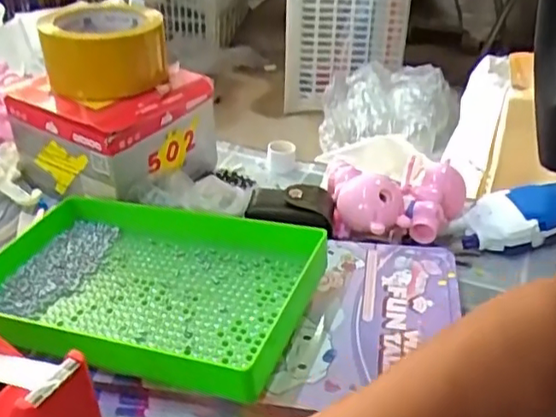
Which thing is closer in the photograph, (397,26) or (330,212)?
(330,212)

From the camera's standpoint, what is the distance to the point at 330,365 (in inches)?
17.30

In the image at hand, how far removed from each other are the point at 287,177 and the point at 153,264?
8.26 inches

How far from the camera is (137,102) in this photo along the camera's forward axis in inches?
22.94

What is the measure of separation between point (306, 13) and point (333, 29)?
146 mm

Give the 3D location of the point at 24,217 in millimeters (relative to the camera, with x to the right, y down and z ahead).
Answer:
(-238, 8, 603)

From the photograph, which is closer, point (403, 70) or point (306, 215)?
point (306, 215)

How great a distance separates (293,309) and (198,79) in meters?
0.281

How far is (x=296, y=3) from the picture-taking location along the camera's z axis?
2.624m

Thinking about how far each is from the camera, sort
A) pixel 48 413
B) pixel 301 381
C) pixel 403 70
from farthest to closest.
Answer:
pixel 403 70 → pixel 301 381 → pixel 48 413

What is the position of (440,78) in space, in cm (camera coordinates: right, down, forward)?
(61.2, -49.1, 234.1)

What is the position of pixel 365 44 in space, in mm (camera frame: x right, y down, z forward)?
(372, -695, 2642)

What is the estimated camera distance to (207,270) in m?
0.503

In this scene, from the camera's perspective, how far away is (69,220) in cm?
58.2

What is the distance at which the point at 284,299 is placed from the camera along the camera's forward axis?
46.1 cm

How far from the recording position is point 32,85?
75.5 cm

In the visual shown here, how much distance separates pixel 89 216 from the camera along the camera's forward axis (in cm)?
57.9

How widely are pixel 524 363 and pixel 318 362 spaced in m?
0.154

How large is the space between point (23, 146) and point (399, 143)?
0.702 metres

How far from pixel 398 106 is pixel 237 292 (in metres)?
2.001

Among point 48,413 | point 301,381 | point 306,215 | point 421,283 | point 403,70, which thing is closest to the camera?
point 48,413

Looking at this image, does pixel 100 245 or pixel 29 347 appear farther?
pixel 100 245

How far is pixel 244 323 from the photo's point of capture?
1.458 ft
